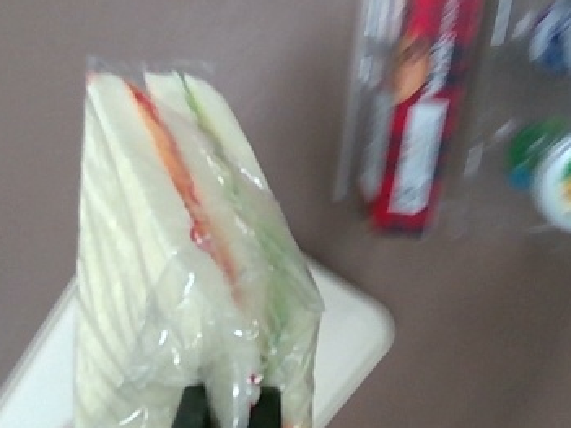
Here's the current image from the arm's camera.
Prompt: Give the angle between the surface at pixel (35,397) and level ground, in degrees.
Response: approx. 1 degree

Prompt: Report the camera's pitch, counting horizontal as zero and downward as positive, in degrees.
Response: approx. 74 degrees

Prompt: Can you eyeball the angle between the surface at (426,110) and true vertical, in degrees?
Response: approx. 89 degrees

